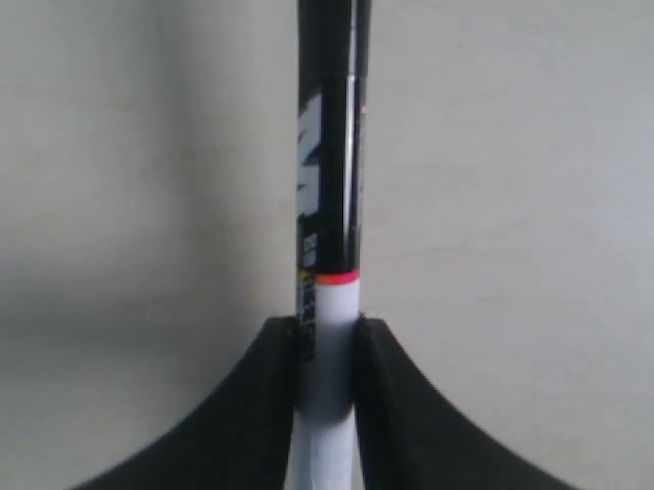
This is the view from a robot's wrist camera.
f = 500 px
Query: Need to know the nearer one: the point at (x=267, y=133) or the point at (x=482, y=441).
Result: the point at (x=482, y=441)
Query: From the camera, how far is the point at (x=261, y=341)?
Result: 10.1 centimetres
Query: Range to the point at (x=310, y=459)?
Result: 10.8 centimetres
Query: How far is the point at (x=310, y=459) away from the point at (x=482, y=441)?
Result: 4.9 centimetres
Query: Based on this photo, what's the distance between the point at (x=138, y=357) and the point at (x=577, y=412)?
Result: 12.9 centimetres
Query: Work out how far the point at (x=138, y=357) is from the camera's viewpoint.
Result: 13.9 centimetres
Query: distance from the point at (x=267, y=133) to the point at (x=55, y=109)?
Result: 5.3 centimetres
Query: Say the depth of the point at (x=577, y=412).
Result: 15.2 centimetres
